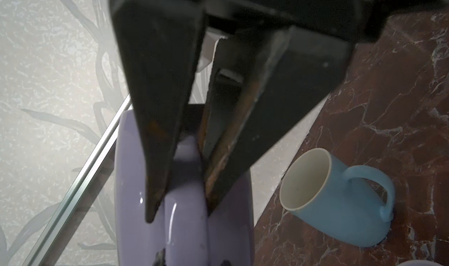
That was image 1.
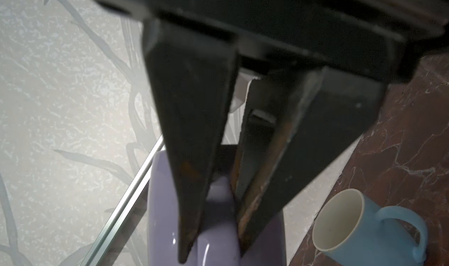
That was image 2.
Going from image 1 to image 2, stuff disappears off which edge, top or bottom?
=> Bottom
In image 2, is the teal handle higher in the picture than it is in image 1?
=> No
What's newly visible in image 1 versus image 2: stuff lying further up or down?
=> Down
